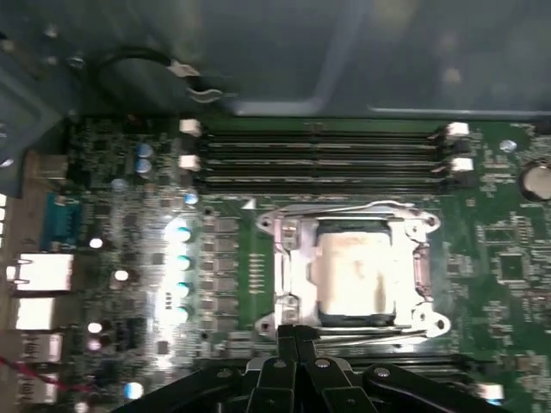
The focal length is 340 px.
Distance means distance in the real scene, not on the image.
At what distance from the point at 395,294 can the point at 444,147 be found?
0.086 meters

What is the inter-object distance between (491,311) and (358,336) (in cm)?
7.7

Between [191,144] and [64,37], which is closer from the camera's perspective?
[64,37]

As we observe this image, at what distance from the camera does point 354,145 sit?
0.654 ft

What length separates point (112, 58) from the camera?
139 mm

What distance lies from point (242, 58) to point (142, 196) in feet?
0.303

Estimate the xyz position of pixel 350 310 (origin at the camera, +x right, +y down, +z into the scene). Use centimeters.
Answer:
(4.0, 5.2, 17.7)

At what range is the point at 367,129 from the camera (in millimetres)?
201

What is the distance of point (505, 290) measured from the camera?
18.9 cm

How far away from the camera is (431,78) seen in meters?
0.167

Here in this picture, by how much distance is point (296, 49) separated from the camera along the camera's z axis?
0.150 meters

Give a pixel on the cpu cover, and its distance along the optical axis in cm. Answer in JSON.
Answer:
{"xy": [291, 268], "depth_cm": 18.3}

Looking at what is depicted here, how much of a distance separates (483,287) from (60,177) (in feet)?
0.755

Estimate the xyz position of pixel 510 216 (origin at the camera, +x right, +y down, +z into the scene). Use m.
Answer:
(0.138, 0.004, 0.197)

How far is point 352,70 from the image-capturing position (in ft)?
0.525

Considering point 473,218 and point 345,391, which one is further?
point 473,218

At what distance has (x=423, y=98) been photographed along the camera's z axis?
186mm

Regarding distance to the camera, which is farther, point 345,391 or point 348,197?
point 348,197
